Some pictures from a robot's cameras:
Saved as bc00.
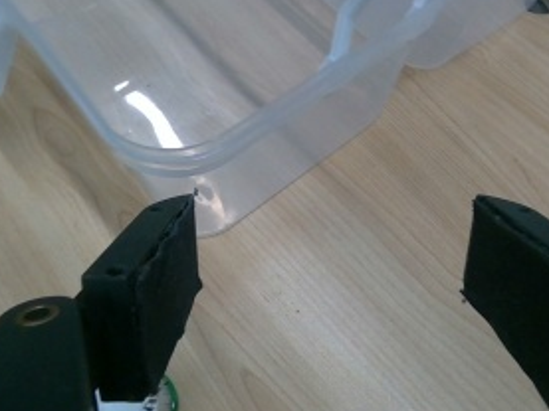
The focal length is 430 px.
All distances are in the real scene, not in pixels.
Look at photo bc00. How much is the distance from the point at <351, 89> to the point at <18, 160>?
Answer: Around 0.208 m.
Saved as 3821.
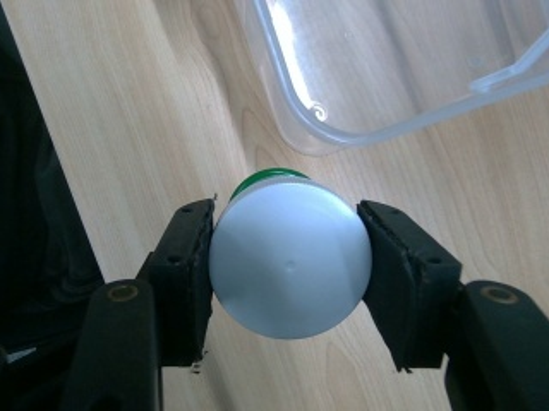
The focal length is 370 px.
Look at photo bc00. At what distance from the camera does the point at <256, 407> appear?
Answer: Around 0.222 m.
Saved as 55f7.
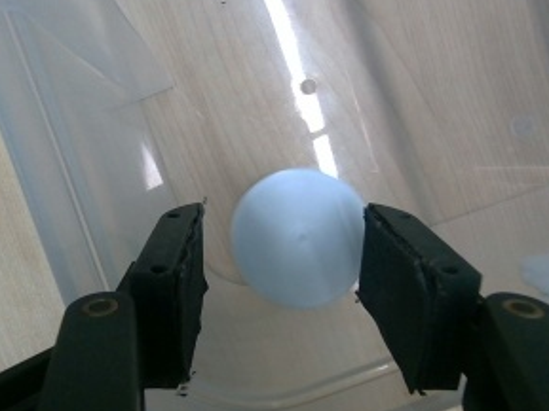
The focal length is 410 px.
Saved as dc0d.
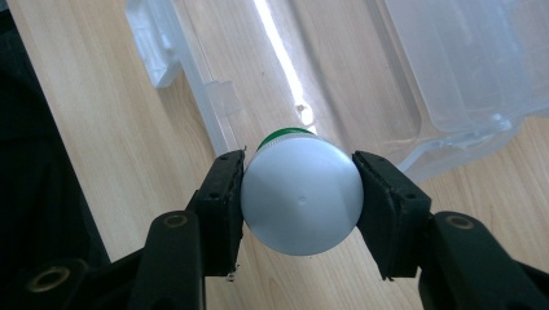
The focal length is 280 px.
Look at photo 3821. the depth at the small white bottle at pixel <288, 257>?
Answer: Around 0.086 m.
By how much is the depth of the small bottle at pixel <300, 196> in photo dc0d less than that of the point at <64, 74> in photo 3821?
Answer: 0.163 m.
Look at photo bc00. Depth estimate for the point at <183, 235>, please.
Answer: Around 0.091 m.
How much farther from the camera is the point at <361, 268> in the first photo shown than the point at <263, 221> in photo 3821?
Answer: 0.169 m.
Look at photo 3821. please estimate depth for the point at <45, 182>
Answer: Around 0.298 m.
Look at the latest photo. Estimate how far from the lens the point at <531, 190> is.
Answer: Around 0.279 m.
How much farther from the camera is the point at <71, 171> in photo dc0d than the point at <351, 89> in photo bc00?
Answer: 0.074 m.
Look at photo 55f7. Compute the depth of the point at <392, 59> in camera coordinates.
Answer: Around 0.176 m.
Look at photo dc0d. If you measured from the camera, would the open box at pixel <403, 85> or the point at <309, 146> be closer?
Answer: The point at <309, 146>.
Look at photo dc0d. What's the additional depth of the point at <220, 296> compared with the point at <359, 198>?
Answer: Around 0.176 m.
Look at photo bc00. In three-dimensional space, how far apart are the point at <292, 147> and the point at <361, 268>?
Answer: Around 0.084 m.
